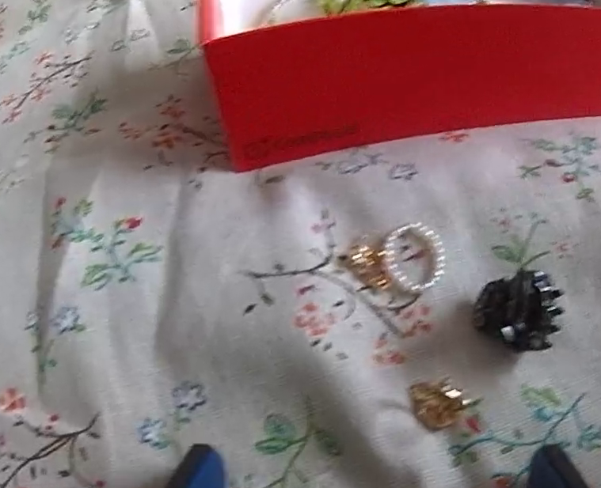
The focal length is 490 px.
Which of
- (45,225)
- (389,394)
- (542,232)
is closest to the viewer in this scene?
(389,394)

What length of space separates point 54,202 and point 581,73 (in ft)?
0.690

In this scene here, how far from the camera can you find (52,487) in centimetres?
11.4

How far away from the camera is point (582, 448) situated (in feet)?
0.352

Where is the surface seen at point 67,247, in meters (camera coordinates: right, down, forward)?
(-0.083, -0.001, 0.160)

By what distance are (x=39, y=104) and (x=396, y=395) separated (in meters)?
0.221

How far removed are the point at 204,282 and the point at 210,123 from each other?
0.078 metres

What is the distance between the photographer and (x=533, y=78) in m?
0.162

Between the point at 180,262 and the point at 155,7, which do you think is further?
the point at 155,7

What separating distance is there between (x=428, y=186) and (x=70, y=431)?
13.8 cm

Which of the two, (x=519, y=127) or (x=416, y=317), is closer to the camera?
(x=416, y=317)

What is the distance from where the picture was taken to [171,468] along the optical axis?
11.8cm

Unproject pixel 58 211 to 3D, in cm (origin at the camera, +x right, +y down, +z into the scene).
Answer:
(-9.3, -1.6, 17.1)

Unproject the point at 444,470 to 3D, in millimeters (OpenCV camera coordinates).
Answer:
(36, 57, 110)

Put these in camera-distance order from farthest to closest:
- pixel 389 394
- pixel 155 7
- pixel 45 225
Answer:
pixel 155 7 > pixel 45 225 > pixel 389 394

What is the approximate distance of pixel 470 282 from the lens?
0.462 feet

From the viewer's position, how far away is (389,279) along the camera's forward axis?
0.473 ft

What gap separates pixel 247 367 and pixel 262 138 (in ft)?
0.263

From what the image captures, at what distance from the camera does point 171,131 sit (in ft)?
0.630

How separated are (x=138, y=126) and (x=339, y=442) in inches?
5.95

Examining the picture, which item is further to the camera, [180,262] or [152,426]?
[180,262]

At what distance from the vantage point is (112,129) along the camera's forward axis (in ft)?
0.650

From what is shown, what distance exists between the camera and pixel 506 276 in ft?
0.460
